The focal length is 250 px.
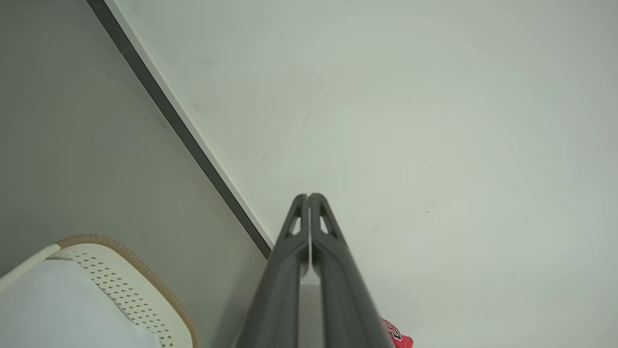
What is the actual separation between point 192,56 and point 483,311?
1366 mm

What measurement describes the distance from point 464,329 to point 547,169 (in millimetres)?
826

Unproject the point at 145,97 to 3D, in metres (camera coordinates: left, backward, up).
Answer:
(0.425, -0.641, 0.200)

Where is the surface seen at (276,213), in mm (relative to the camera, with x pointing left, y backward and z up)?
(109, -834, -133)

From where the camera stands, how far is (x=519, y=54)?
1.725ft

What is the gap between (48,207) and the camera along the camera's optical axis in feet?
1.263

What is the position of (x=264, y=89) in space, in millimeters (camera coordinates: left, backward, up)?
(108, -621, 208)

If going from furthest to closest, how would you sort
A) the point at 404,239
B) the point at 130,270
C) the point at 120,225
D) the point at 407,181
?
the point at 404,239, the point at 407,181, the point at 120,225, the point at 130,270

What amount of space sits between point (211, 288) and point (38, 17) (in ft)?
2.308

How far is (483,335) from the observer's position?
1.093 metres

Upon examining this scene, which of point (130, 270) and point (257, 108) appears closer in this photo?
point (130, 270)

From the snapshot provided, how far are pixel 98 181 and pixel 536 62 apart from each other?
0.940m

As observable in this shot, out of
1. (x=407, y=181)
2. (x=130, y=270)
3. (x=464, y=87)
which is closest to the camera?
(x=130, y=270)

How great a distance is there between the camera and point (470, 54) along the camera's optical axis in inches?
21.19

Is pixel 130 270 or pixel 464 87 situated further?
pixel 464 87

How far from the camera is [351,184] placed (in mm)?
741

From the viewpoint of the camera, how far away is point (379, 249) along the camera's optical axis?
869 mm

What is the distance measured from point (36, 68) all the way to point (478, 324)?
162.0 centimetres

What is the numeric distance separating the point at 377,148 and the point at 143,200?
585 mm

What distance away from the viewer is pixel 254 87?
0.621 metres

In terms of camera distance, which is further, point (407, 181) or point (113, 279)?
point (407, 181)

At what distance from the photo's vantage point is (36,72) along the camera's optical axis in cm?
41.9

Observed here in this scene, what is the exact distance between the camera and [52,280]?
0.319 meters
